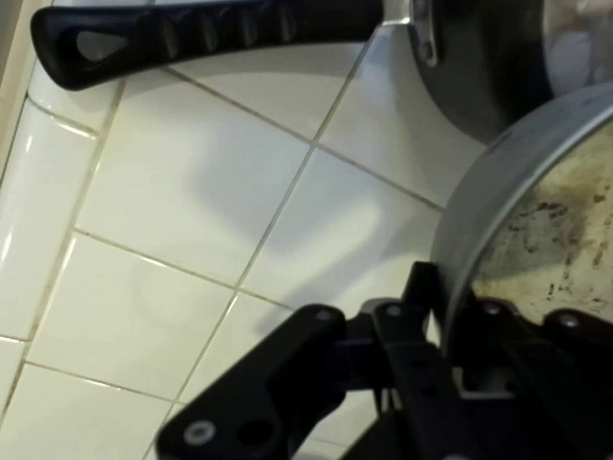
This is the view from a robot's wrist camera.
real distance the counter at [147, 288] to point [365, 21]: 21.2 cm
closer to camera (point [498, 379] vs the counter at [147, 288]): Point [498, 379]
real distance point [489, 193] to point [95, 47]: 19.2 cm
viewer distance to point [95, 47]: 22.8 cm
point [16, 284] z distance from camera: 30.8 cm
point [365, 21] z-depth: 21.8 cm
point [37, 295] camera range: 31.3 cm
depth excess of point [325, 69] over point [489, 193]: 12.2 cm
